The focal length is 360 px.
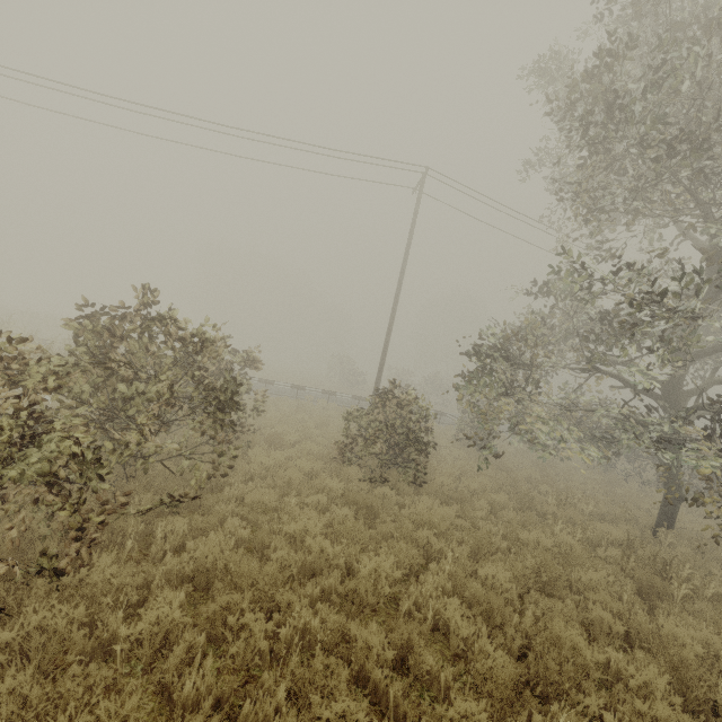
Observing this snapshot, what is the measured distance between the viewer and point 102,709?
251 cm

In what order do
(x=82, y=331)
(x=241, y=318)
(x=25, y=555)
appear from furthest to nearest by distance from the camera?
(x=241, y=318) > (x=82, y=331) > (x=25, y=555)

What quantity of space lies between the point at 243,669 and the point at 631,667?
4.53 meters

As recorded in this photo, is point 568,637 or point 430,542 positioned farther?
point 430,542

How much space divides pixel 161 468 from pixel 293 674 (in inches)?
188

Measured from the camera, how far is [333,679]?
11.4 ft

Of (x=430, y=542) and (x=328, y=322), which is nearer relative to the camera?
(x=430, y=542)

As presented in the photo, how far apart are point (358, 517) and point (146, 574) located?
400 centimetres

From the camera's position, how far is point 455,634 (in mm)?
4684

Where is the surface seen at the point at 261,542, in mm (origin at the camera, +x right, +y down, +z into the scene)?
(-1611, 2921, 5824)

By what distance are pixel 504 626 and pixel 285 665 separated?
9.93ft

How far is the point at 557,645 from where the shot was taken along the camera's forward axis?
4.61 m

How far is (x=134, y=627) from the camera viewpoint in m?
3.85

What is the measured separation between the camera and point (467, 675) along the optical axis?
4.06m

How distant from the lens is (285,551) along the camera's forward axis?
5570 millimetres

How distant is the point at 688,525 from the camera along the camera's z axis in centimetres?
1116

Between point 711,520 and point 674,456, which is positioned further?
point 711,520

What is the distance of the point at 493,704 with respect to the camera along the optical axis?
3.65 m

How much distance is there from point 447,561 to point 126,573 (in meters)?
4.83

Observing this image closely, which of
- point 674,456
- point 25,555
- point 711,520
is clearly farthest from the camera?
point 711,520

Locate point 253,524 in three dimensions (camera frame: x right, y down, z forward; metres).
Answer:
(-2.06, 3.11, 6.89)

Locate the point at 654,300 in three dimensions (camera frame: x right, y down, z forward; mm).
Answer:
(4325, -888, 5312)
